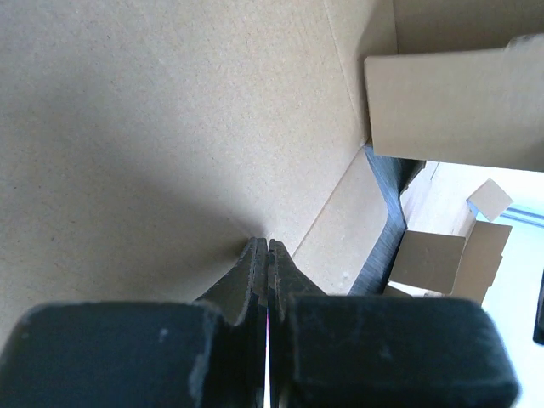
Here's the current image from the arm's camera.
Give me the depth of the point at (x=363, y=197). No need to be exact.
Roughly 0.23 meters from the viewpoint.
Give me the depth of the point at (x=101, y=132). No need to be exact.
Roughly 0.09 meters from the viewpoint.
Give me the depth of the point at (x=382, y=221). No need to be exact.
Roughly 0.27 meters from the viewpoint.
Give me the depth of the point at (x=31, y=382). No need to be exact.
Roughly 0.03 meters from the viewpoint.
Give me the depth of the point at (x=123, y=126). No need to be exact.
Roughly 0.09 meters from the viewpoint.
